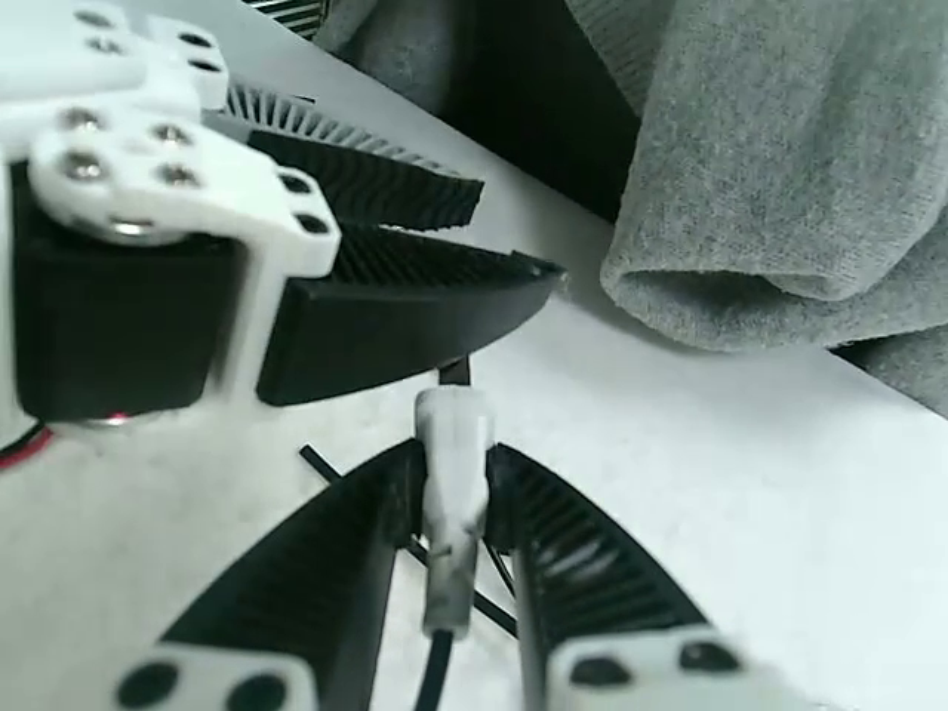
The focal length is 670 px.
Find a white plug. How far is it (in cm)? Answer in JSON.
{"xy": [451, 470], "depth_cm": 12.1}
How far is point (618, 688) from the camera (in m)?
0.072
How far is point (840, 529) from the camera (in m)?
0.355
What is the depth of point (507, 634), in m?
0.261
